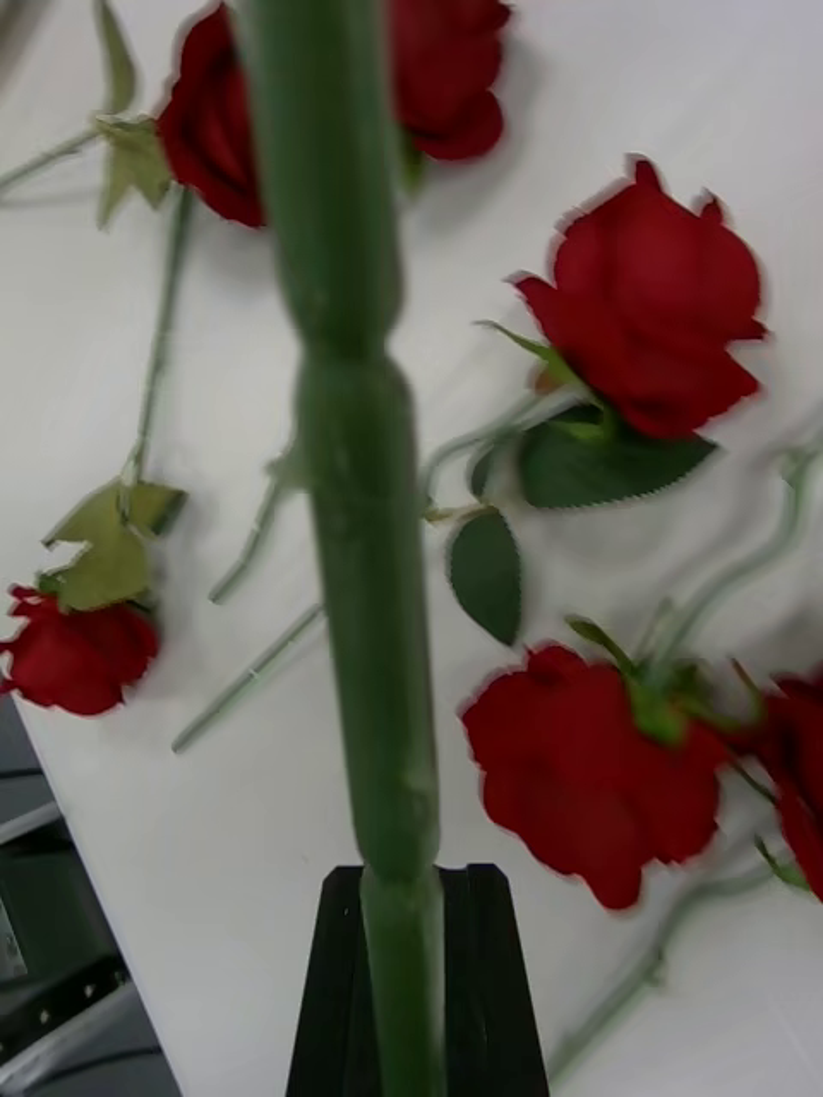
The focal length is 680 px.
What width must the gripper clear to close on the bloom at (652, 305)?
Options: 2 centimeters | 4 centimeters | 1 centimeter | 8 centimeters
8 centimeters

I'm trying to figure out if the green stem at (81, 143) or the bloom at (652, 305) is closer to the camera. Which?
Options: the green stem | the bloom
the bloom

